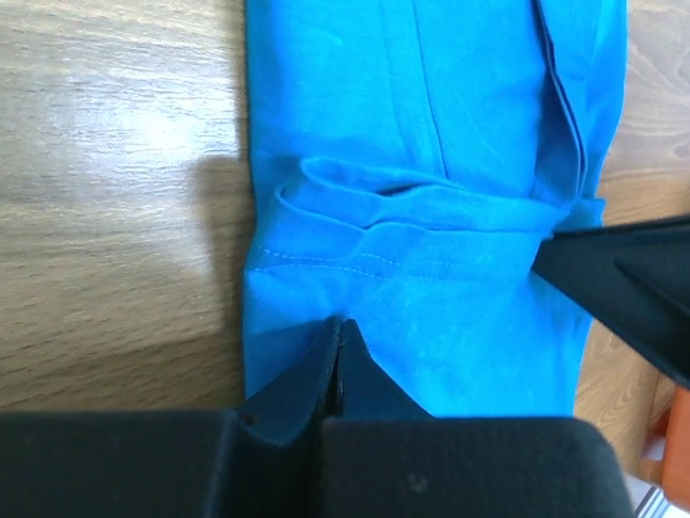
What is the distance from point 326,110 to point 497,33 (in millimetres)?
88

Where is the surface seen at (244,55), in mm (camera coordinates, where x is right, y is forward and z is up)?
(-25, 119, 49)

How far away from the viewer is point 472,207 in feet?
0.589

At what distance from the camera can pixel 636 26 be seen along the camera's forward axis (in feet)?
0.922

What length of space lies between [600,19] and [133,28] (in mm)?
211

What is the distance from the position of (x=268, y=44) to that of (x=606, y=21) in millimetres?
186

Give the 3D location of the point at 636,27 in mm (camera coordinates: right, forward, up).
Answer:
(174, 281, 138)

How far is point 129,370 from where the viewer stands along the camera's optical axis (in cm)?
11.3

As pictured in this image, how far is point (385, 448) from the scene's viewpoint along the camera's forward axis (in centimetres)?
3.1

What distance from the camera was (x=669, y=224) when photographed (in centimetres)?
19.7

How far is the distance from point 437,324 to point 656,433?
1.608 feet

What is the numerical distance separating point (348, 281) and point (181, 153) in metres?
0.060

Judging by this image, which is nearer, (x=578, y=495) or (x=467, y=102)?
(x=578, y=495)

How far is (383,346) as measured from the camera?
0.163 m

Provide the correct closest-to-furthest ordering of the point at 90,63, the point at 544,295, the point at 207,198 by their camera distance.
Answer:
1. the point at 90,63
2. the point at 207,198
3. the point at 544,295

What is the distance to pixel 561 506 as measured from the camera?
1.12 inches

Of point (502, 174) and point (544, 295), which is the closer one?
point (502, 174)

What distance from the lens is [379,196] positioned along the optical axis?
0.147 m

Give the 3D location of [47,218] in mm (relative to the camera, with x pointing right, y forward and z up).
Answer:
(-59, 97, 8)

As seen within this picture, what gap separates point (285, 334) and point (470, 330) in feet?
0.301

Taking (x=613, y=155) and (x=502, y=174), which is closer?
(x=502, y=174)

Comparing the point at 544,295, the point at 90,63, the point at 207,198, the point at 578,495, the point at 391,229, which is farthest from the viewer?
the point at 544,295

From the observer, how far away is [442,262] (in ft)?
0.571
